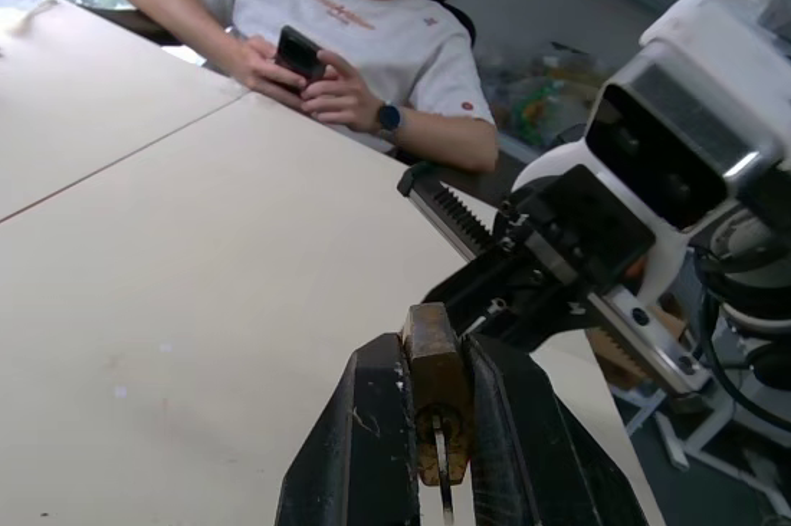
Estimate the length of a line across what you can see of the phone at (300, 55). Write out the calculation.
True size ≈ 6.3 cm
Opposite edges: (279, 42), (323, 69)
Size in the image = √((323 − 279)² + (69 − 42)²) = 52 px
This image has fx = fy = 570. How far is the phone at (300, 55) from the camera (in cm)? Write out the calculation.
Distance from the camera = focal length × true size ÷ size in the image = 570 × 6.3 ÷ 52 = 69.1 cm
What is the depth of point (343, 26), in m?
0.900
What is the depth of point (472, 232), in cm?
19.5
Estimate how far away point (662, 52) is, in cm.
13.7
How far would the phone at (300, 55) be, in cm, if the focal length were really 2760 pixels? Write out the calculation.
Distance from the camera = focal length × true size ÷ size in the image = 2760 × 6.3 ÷ 52 = 334.4 cm
